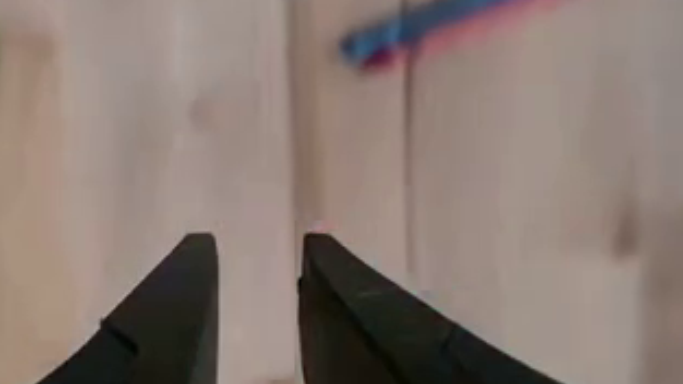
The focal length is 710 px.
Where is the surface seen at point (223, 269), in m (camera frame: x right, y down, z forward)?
(-0.047, 0.031, 0.281)

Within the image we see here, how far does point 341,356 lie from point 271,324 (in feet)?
0.674

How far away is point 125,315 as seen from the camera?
76mm

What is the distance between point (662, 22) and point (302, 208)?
0.148 meters

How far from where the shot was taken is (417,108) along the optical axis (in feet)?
0.912

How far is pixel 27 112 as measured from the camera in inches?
10.22

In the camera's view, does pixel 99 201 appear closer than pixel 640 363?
Yes

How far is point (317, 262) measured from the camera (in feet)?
0.320

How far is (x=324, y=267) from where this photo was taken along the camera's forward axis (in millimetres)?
95

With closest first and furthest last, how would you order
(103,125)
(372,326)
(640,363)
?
(372,326) < (103,125) < (640,363)

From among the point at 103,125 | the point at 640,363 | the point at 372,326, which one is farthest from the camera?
the point at 640,363

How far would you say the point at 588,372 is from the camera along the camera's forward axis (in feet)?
1.005

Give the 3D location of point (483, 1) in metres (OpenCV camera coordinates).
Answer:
(0.050, -0.070, 0.269)

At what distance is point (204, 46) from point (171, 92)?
0.85 inches

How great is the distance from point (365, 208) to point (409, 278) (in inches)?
1.29

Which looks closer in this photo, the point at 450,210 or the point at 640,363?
the point at 450,210

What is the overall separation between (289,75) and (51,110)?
0.306 ft

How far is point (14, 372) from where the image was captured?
279 millimetres

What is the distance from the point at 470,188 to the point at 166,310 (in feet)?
0.721

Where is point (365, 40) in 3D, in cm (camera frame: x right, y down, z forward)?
(0.8, -5.6, 26.6)

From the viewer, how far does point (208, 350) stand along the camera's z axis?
0.078m

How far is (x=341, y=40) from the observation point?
0.270 meters
